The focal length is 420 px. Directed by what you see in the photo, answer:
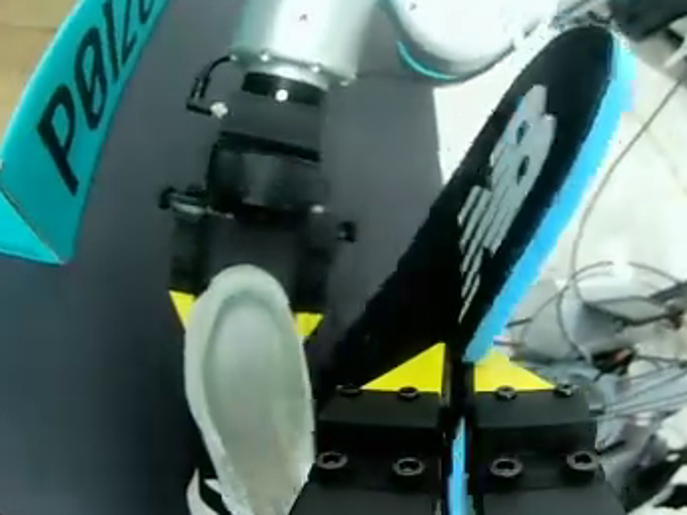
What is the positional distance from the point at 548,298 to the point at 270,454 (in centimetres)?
94.8

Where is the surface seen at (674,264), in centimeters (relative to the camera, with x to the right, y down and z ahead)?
(172.6, 10.7, 174.9)

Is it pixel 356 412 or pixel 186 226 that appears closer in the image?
pixel 356 412

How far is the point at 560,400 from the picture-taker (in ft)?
0.256

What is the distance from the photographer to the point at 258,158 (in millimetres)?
220

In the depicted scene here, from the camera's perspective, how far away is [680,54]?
2484 millimetres

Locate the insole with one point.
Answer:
(514,198)

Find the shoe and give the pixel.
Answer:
(246, 384)

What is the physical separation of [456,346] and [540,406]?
0.115ft

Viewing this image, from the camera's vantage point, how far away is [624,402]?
866mm

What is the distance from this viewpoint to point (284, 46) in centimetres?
23.8

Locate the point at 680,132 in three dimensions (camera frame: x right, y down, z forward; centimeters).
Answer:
(245.7, -86.8, 228.6)

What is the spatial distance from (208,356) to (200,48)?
1.102 feet

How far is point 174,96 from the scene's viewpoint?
39.8cm

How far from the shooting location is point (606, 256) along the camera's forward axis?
159.2 centimetres

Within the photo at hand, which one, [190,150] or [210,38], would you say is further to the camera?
[210,38]

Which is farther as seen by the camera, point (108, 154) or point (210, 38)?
point (210, 38)

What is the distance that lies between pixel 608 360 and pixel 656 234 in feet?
4.109

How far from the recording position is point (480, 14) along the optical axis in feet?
0.840
